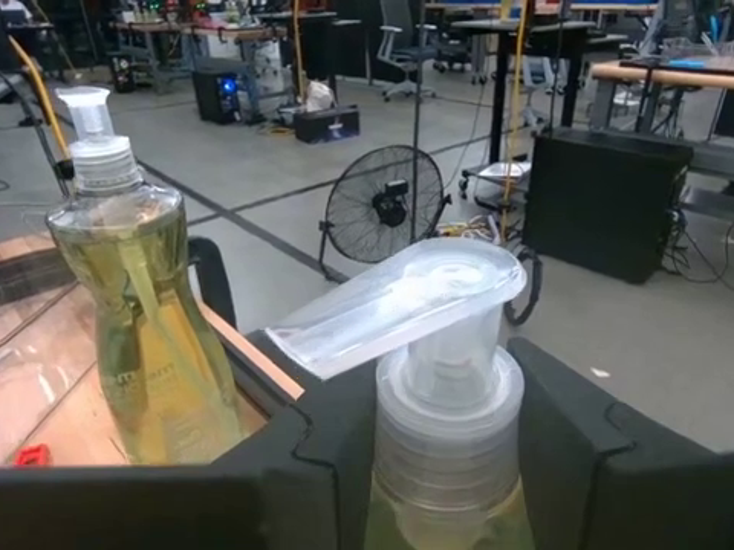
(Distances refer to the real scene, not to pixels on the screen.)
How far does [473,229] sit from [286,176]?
149.0 cm

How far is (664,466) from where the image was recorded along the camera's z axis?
0.165ft

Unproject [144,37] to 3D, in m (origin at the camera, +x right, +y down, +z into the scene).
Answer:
(-2.637, -2.827, 5.984)

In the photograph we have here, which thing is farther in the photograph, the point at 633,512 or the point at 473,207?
the point at 473,207

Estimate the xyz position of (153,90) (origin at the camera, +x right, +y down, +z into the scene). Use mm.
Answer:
(-2621, -2271, 6207)

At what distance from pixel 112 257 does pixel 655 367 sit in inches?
70.75

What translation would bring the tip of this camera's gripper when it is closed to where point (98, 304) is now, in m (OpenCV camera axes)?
(-0.154, -0.004, 0.152)

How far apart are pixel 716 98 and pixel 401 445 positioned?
13.945 feet

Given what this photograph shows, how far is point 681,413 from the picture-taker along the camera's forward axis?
56.98 inches

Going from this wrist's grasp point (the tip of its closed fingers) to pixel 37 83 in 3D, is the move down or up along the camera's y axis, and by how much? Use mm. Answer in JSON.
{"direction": "up", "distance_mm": 429}

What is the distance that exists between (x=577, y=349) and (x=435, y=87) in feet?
16.399

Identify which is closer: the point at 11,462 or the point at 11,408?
the point at 11,462

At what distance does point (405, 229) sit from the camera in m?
2.112

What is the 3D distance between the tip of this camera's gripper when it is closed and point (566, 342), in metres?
1.820

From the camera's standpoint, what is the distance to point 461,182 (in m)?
3.157

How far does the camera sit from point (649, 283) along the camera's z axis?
207.6 centimetres

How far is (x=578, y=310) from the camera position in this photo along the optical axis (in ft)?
6.345

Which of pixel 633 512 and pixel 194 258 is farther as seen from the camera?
pixel 194 258

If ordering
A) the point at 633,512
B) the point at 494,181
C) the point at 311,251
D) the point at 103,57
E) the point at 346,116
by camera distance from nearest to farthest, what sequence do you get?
the point at 633,512
the point at 311,251
the point at 494,181
the point at 346,116
the point at 103,57

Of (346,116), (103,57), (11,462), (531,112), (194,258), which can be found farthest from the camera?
(103,57)

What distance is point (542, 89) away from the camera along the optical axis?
364.2cm

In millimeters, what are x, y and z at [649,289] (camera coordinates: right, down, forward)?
(1202, 62, 2042)

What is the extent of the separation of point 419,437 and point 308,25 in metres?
4.759

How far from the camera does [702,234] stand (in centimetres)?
239.7

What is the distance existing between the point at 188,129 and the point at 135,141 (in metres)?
0.524

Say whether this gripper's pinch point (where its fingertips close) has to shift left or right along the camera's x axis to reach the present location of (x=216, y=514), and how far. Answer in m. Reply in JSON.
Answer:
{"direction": "left", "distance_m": 0.026}

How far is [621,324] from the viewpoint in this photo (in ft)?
6.044
